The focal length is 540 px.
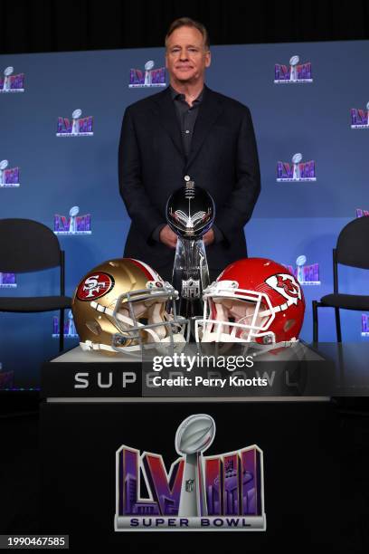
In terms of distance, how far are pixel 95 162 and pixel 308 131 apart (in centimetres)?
140

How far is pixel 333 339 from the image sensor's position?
3.47 m

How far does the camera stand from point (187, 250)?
1.40 metres

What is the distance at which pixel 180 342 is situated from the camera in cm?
112

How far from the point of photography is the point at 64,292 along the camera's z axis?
10.9 feet

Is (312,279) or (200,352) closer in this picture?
(200,352)

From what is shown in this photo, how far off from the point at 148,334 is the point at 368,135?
9.26 feet

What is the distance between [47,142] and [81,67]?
55 cm

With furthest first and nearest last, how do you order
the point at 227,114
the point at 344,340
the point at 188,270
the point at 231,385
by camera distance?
the point at 344,340, the point at 227,114, the point at 188,270, the point at 231,385

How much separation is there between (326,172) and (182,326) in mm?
2528

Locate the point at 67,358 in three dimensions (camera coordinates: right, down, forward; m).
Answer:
(-0.22, 0.16, 1.04)

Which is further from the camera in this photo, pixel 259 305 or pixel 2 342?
pixel 2 342

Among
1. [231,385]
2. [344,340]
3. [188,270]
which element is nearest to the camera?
[231,385]

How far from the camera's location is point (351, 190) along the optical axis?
347 centimetres

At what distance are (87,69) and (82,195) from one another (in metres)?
0.84

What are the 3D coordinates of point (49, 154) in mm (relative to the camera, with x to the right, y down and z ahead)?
(-899, -815, 3619)

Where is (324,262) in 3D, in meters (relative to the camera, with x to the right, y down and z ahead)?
(0.90, -0.10, 3.49)

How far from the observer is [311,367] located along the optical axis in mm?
972

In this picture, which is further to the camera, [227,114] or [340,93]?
[340,93]

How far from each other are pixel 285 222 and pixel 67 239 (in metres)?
1.43

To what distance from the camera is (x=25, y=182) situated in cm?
362

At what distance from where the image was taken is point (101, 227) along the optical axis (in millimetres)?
3568

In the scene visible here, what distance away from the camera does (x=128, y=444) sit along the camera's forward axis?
0.96m
